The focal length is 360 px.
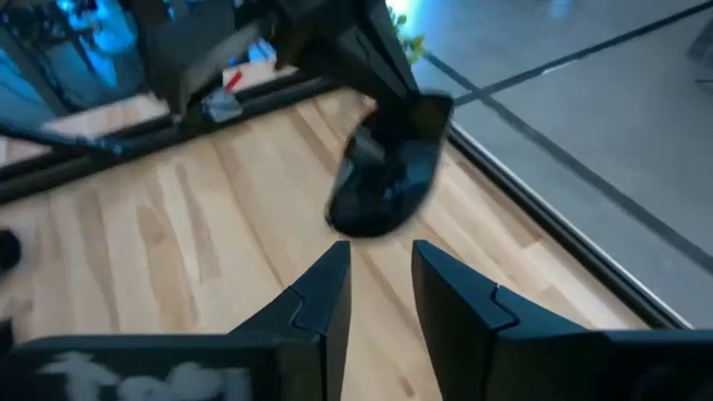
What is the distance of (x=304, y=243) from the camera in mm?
497

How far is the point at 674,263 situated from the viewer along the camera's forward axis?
4.621 feet

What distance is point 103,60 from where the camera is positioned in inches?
84.06

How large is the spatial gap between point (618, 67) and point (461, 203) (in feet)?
8.02

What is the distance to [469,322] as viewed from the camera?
2.76 inches

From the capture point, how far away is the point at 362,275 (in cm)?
46.5

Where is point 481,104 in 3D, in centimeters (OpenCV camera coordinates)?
(71.6, -53.4, 205.9)

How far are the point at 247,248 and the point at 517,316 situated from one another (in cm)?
46.5

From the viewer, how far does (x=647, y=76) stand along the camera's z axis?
220.1cm

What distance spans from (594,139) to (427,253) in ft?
7.10

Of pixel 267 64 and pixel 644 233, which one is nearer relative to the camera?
pixel 267 64

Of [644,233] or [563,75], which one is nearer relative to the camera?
[644,233]

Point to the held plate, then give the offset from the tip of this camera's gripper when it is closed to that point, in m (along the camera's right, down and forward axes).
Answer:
[384, 184], offset (0.007, -0.027, 0.113)

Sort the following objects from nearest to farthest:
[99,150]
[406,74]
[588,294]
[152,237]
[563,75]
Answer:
[406,74] < [588,294] < [152,237] < [99,150] < [563,75]

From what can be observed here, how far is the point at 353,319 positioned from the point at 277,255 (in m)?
0.13

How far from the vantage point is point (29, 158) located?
58.9 cm

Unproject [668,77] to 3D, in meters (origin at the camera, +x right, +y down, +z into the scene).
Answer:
(1.906, -0.734, 2.187)

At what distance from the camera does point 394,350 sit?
1.331ft
